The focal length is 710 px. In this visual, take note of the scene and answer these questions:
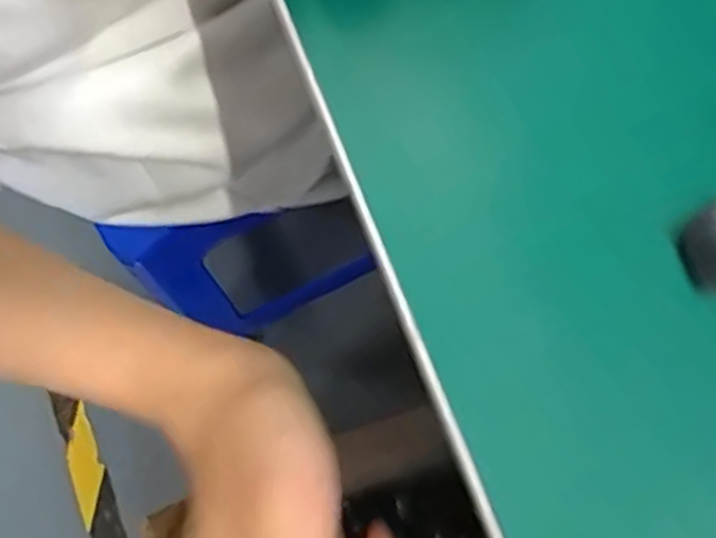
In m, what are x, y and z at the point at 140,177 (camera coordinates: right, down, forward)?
(-0.106, -0.045, 0.348)

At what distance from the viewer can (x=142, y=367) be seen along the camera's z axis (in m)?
0.239

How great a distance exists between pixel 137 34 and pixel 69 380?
0.146 m

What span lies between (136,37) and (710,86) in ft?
0.761

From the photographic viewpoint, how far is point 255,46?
1.068ft

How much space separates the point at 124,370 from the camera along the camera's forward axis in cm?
23.9

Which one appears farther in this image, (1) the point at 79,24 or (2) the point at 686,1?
(1) the point at 79,24

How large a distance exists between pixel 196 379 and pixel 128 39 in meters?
0.153

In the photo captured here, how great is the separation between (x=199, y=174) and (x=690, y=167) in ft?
0.788

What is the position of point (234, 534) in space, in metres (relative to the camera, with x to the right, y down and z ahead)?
(-0.032, 0.069, 0.192)

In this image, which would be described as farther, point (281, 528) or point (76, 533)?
point (76, 533)

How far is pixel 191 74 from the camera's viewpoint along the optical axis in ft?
1.004

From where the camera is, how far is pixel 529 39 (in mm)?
159

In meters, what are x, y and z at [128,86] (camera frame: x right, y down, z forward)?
(-0.098, -0.079, 0.304)

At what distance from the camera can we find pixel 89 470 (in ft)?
2.863

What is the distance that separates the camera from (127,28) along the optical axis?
11.65 inches

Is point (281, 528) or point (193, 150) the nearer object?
point (281, 528)

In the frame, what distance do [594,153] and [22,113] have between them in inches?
9.63

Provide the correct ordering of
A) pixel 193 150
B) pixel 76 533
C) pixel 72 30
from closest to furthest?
pixel 72 30 < pixel 193 150 < pixel 76 533

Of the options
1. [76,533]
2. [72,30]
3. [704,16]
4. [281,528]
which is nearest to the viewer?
[704,16]

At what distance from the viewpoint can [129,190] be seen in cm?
35.6

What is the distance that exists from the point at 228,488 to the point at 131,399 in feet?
0.182

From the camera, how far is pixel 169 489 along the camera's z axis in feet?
3.078
